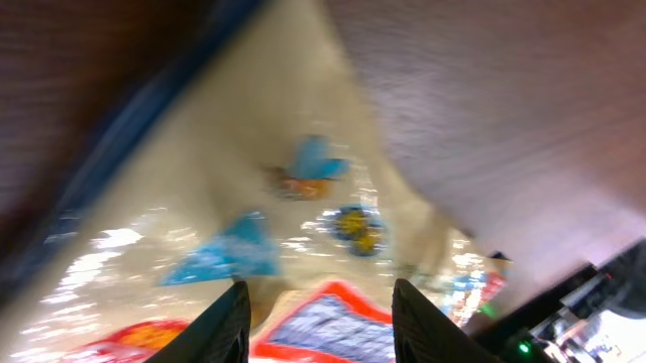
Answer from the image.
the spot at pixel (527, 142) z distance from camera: 16.7 cm.
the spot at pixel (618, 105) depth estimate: 19.0 cm.
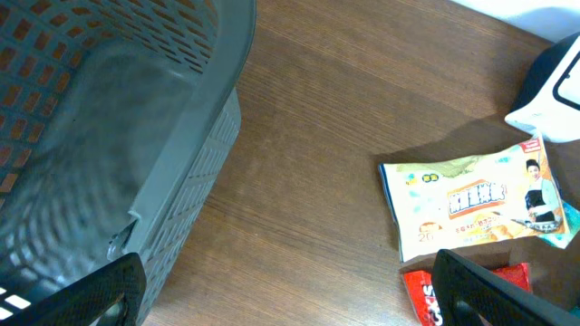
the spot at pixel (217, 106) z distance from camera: 14.3 cm.
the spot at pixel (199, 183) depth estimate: 28.4 cm.
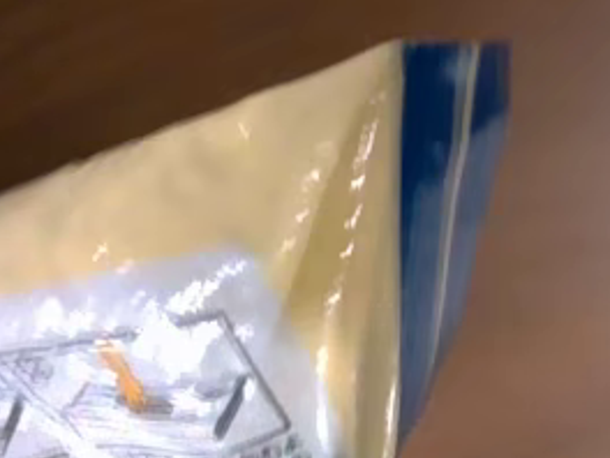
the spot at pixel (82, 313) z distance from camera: 15.9 cm.
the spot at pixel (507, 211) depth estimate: 15.5 cm.
